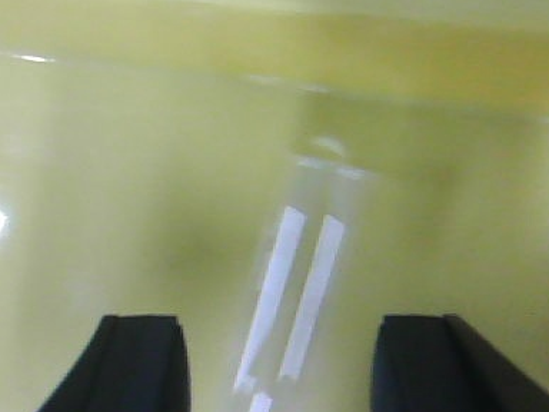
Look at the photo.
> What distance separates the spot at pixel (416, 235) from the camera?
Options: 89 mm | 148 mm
148 mm
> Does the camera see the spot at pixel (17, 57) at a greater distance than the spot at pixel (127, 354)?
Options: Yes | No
Yes
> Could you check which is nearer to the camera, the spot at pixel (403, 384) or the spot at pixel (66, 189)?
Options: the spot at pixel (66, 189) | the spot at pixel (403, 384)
the spot at pixel (403, 384)
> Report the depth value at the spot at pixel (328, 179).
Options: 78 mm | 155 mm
155 mm
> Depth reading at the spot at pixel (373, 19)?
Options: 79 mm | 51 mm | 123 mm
123 mm
